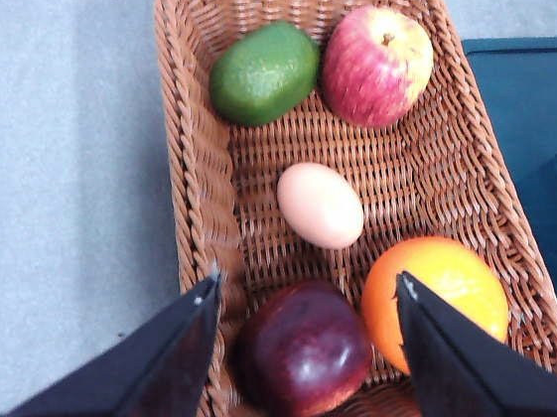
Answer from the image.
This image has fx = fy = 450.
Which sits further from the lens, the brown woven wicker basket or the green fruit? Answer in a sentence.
Between the green fruit and the brown woven wicker basket, the greater distance from the camera belongs to the brown woven wicker basket.
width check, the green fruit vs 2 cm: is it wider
Yes.
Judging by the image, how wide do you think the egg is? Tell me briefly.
In reality, the egg is 6.0 cm wide.
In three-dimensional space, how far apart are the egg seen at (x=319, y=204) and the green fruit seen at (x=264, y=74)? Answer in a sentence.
Measured point to point, the egg seen at (x=319, y=204) and the green fruit seen at (x=264, y=74) are 8.4 cm apart.
